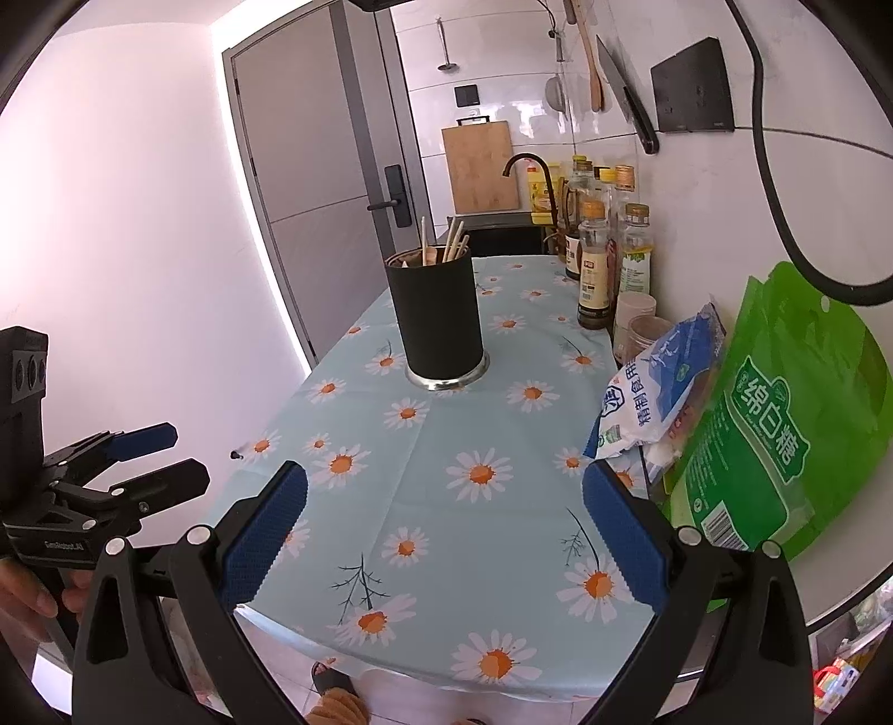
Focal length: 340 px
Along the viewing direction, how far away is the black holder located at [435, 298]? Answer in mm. 387 mm.
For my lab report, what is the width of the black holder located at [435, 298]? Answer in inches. 3.9 in.
